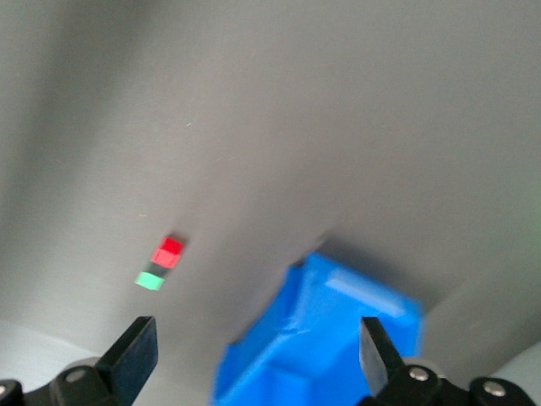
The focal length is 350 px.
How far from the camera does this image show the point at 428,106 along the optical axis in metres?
0.439

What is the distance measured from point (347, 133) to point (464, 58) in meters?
0.160

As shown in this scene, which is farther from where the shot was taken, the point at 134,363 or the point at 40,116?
the point at 40,116

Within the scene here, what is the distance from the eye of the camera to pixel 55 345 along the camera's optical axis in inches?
26.41

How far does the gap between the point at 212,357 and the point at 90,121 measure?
490 millimetres

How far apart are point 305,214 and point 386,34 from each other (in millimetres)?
255

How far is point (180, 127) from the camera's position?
0.460 meters

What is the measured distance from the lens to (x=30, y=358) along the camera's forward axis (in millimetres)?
693

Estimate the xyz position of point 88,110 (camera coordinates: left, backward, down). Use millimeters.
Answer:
(237, -452, -121)

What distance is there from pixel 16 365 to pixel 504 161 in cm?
95.1

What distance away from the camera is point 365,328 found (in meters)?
0.136

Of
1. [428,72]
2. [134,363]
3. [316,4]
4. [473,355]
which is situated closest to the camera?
[134,363]

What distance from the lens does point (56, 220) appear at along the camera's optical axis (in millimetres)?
530

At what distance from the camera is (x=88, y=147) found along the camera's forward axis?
18.72 inches

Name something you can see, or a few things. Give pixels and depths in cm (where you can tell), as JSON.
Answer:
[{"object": "blue bin", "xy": [316, 348], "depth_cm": 65.8}, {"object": "red cube", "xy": [169, 251], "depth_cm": 55.2}, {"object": "green cube", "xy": [151, 280]}]

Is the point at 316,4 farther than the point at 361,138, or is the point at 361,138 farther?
the point at 361,138

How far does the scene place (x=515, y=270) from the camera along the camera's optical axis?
0.557m

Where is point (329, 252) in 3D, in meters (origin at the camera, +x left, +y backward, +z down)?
(-0.094, -0.550, 0.079)
